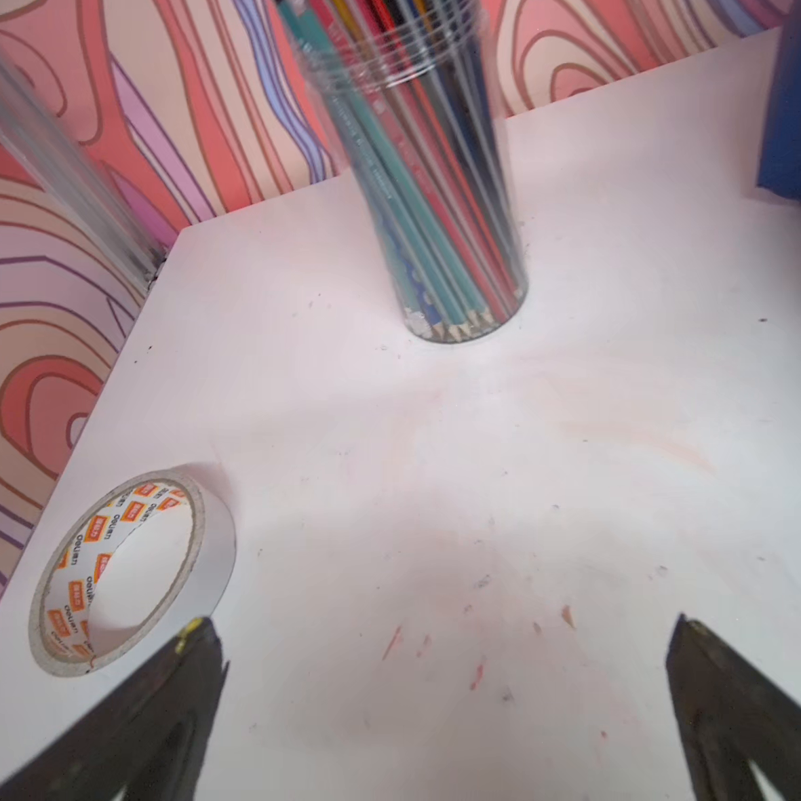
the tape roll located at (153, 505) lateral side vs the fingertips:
left
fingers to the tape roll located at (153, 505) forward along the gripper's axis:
0.14m
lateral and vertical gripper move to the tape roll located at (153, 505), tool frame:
left 0.16m; down 0.08m
